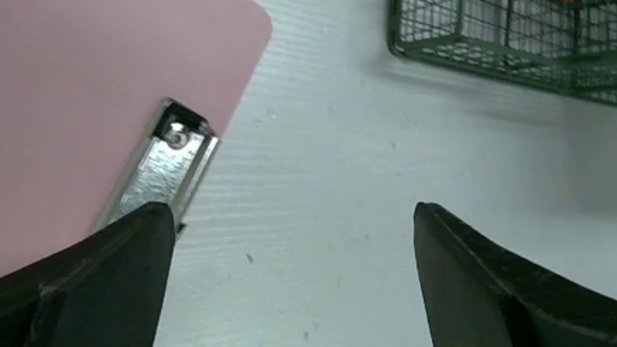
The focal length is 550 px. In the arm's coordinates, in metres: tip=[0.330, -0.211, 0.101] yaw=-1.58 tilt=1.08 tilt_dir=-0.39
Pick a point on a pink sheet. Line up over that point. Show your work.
Pink sheet: pixel (34, 17)
Going straight down, the gripper lands at: (170, 207)
Offset right in the picture ≈ -0.053 m
Offset up in the picture ≈ 0.070 m
Picture right, in the arm's axes = (cos(yaw), sin(yaw)) = (cos(-1.58), sin(-1.58)) = (-0.009, -1.000)
Picture up, in the arm's axes = (-sin(yaw), cos(yaw)) = (1.000, -0.009)
Move = offset right × picture right + offset up × picture up = -0.053 × (-0.009, -1.000) + 0.070 × (1.000, -0.009) = (0.070, 0.052) m
New position = tip + move = (0.330, -0.211) + (0.070, 0.052) = (0.400, -0.159) m
Distance to move = √(0.070² + 0.052²) = 0.087 m
Already lined up (within 0.02 m)? 0.087 ≥ 0.02, so no
